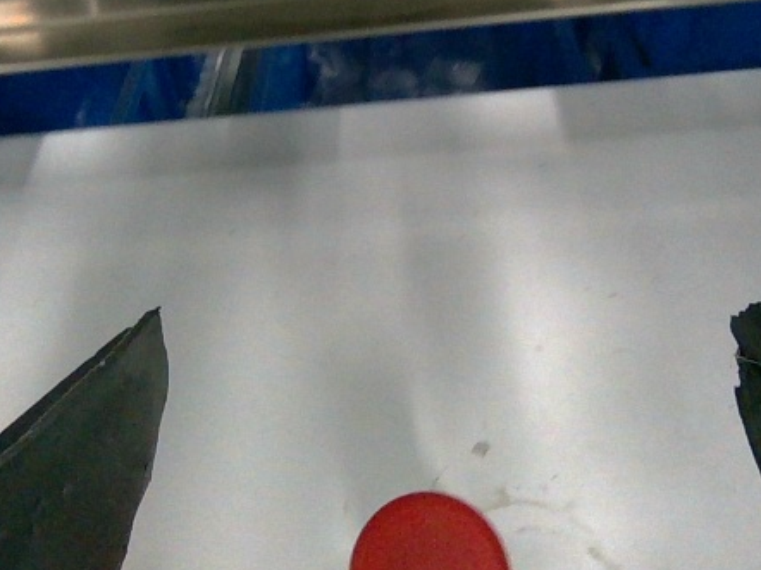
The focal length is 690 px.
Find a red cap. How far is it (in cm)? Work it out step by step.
Position in the image: (431, 548)
Endpoints: (355, 542), (500, 542)
Apparent size = 500 − 355 = 145 px
Physical size ≈ 3.5 cm
Distance = focal length × physical size ÷ apparent size = 690 × 3.5 ÷ 145 = 16.7 cm
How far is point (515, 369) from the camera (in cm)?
26.6
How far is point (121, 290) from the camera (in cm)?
30.6
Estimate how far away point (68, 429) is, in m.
0.076
